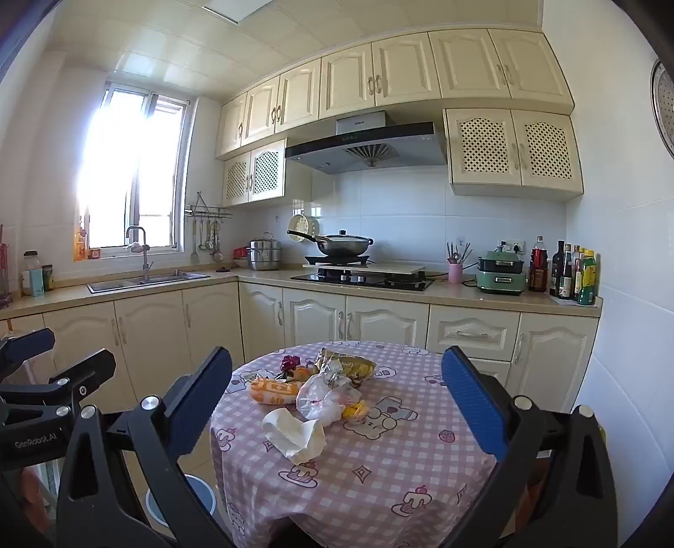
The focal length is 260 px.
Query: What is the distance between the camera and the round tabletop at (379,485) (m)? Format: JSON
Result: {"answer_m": 0.25}
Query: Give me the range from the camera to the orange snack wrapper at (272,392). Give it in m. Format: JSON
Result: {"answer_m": 0.42}
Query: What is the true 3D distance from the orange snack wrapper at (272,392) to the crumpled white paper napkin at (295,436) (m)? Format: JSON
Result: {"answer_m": 0.13}
